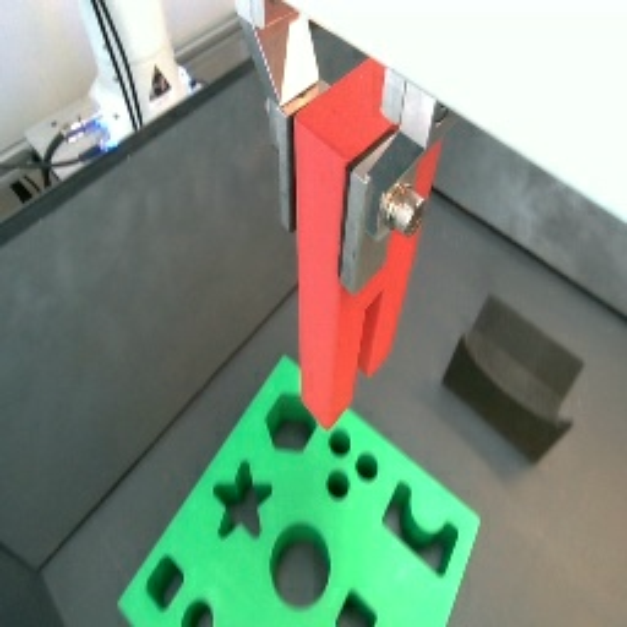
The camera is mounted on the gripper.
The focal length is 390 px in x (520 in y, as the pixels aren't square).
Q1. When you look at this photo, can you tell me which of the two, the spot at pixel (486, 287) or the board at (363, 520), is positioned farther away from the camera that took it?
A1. spot at pixel (486, 287)

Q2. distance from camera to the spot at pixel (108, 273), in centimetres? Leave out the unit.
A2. 40.5

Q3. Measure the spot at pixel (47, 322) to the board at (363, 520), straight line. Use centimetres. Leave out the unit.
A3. 33.7

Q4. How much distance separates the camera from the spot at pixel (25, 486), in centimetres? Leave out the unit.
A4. 36.6

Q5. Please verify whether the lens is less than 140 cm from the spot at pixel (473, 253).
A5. Yes

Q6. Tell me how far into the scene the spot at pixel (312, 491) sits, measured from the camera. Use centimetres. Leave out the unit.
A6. 36.4

